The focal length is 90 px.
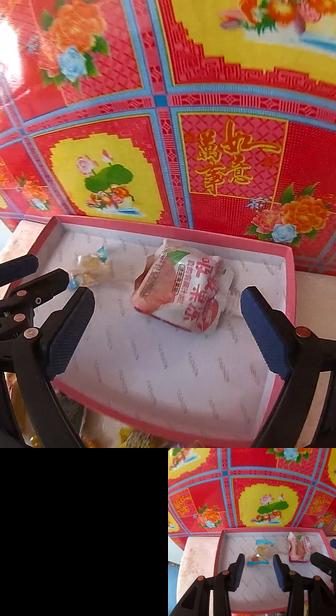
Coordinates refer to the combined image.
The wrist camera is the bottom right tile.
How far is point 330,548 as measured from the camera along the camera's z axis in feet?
0.53

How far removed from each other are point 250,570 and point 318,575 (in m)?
0.17

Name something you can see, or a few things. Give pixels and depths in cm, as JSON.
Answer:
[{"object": "pink box", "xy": [218, 550], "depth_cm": 16.3}]

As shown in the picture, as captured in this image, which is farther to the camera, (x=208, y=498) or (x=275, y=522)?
(x=275, y=522)

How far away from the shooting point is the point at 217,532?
210 millimetres

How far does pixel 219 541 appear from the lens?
17.1cm

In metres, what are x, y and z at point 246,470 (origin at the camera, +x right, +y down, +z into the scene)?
(-0.010, -0.089, 0.102)

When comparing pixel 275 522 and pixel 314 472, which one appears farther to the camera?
pixel 275 522

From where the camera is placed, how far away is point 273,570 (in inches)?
6.46

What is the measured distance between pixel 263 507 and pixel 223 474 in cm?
9.4

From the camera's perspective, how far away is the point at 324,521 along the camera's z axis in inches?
6.98

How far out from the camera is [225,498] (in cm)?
13.8

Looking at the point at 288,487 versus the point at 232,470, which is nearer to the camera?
the point at 232,470

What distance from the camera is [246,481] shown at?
118 mm

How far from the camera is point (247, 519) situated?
17.9cm

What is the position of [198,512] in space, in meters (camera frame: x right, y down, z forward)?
(-0.116, -0.043, 0.154)

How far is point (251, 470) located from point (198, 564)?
0.713 ft

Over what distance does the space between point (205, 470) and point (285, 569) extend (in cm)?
17.3
